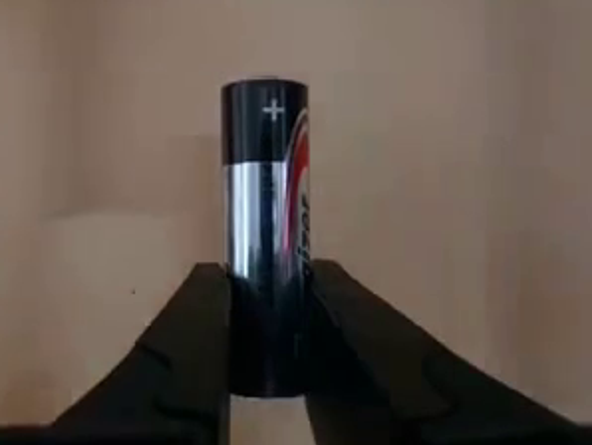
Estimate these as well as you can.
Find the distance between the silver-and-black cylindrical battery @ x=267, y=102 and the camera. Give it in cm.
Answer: 9.6 cm
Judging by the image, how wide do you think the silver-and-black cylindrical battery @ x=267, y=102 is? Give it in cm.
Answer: 1.2 cm
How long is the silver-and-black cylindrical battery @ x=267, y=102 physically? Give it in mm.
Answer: 47 mm
